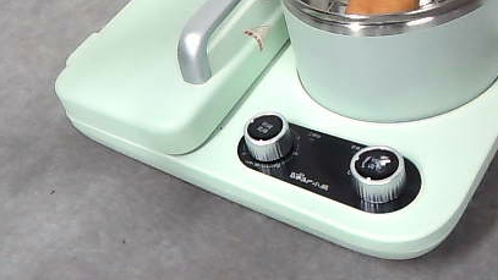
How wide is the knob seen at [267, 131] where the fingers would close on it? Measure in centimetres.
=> around 3.1 cm
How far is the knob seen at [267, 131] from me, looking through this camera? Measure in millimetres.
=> around 399 mm
